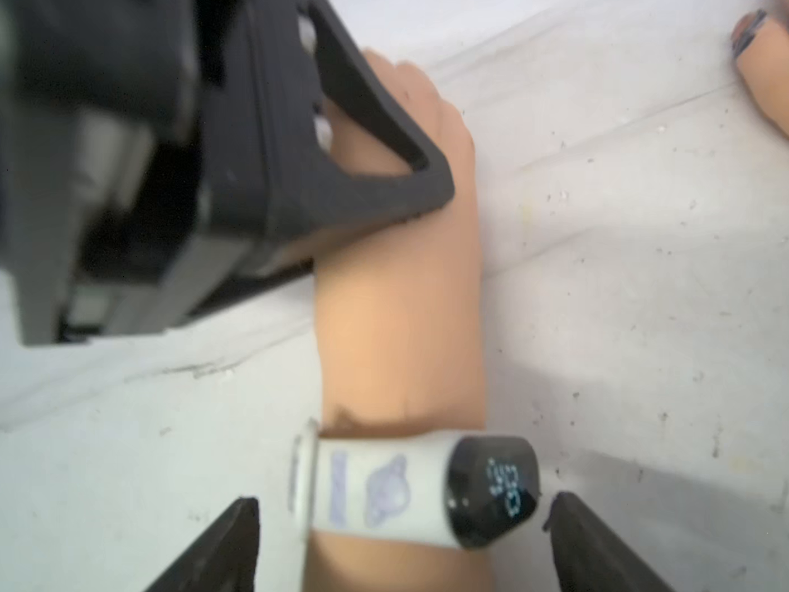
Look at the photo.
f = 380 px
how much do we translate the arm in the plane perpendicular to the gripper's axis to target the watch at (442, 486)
Right 0.8 cm, up 2.3 cm
